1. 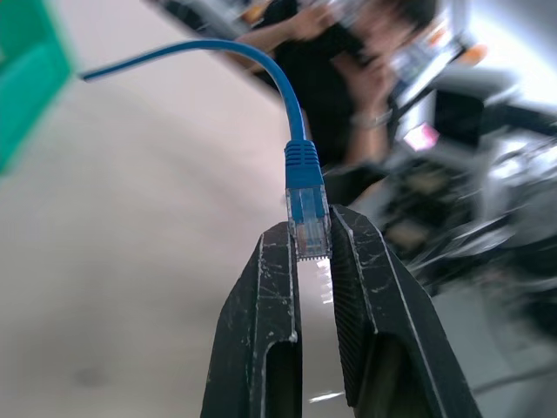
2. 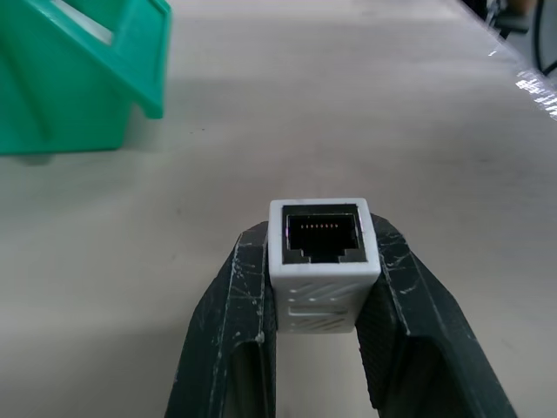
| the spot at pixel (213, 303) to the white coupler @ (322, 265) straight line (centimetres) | 2.2 |
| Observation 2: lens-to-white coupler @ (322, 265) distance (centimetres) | 6.7 |
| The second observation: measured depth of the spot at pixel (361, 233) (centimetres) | 7.3 |
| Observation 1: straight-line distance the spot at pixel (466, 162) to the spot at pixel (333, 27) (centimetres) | 79.7 |
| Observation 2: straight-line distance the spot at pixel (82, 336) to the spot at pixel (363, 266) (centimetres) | 8.7 |
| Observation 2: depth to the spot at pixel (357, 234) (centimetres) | 7.2 |
